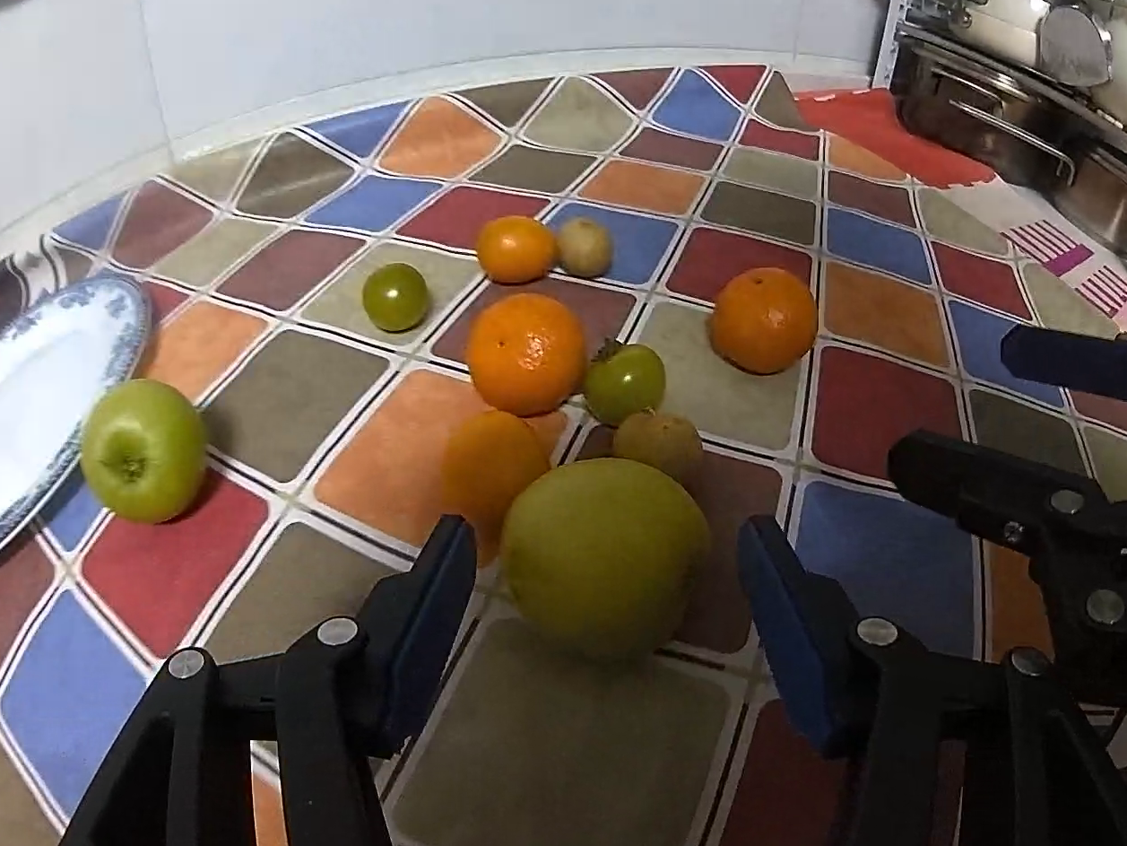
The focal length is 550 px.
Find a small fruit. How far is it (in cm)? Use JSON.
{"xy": [764, 315], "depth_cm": 19.3}
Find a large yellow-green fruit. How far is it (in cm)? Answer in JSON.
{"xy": [604, 542], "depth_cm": 11.1}
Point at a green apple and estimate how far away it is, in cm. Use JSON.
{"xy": [142, 449], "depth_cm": 12.5}
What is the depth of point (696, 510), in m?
0.126
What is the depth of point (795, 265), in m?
0.271
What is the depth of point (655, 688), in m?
0.126
